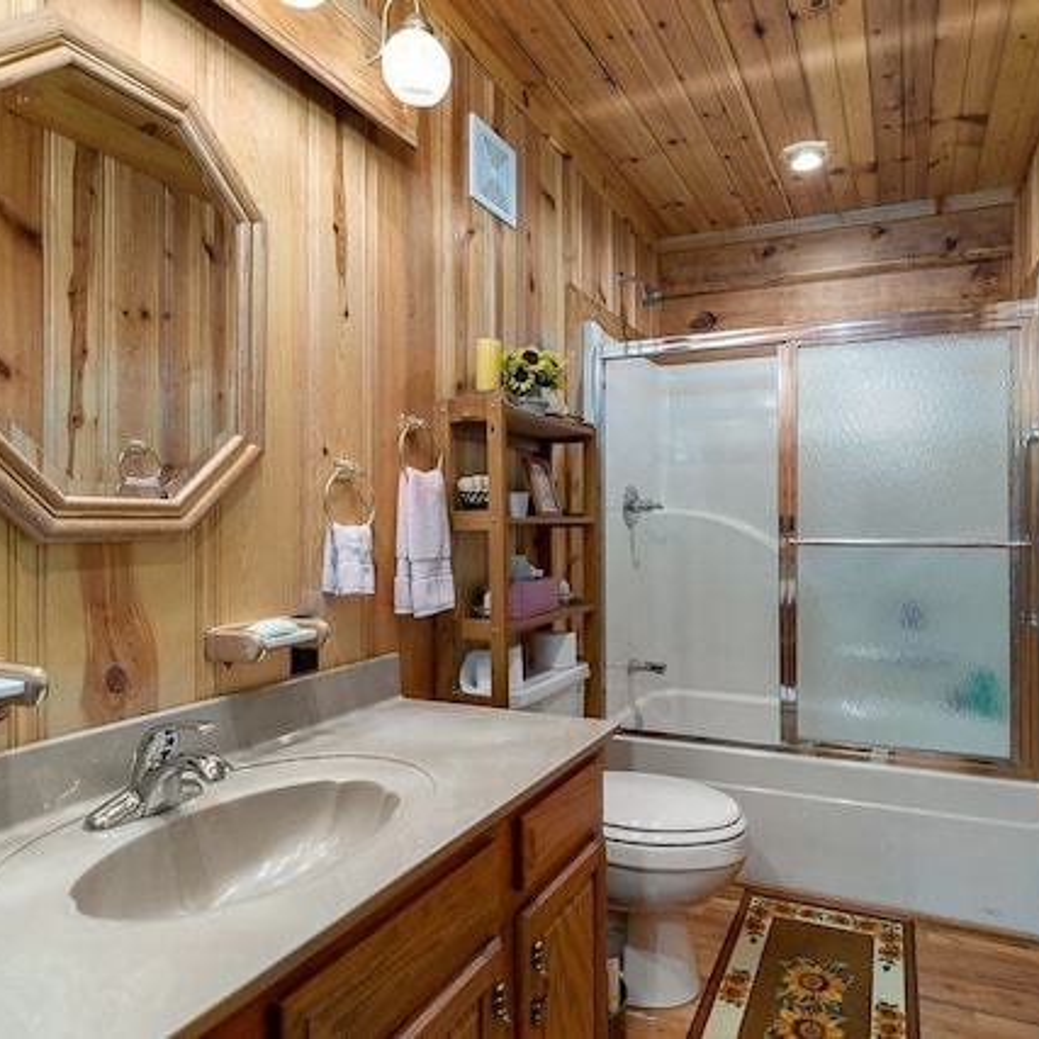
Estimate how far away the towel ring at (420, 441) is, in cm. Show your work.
Opposite edges: (420, 416), (420, 468)
Real span ≈ 11.9 cm
Apparent span = 468 − 416 = 52 px
Focal length ≈ 720 px
Distance from the camera = focal length × real span / apparent span = 720 × 11.9 / 52 = 164.8 cm
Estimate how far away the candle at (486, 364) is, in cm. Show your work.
Opposite edges: (489, 337), (487, 392)
Real span ≈ 13.9 cm
Apparent span = √((489 − 487)² + (392 − 337)²) = 55 px
Distance from the camera = focal length × real span / apparent span = 720 × 13.9 / 55 = 182.0 cm
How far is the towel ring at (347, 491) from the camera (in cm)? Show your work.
Opposite edges: (344, 458), (344, 524)
Real span ≈ 13.5 cm
Apparent span = 524 − 458 = 66 px
Distance from the camera = focal length × real span / apparent span = 720 × 13.5 / 66 = 147.3 cm
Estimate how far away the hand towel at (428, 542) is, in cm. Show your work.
Opposite edges: (424, 470), (424, 617)
Real span ≈ 32.1 cm
Apparent span = 617 − 470 = 147 px
Distance from the camera = focal length × real span / apparent span = 720 × 32.1 / 147 = 157.2 cm
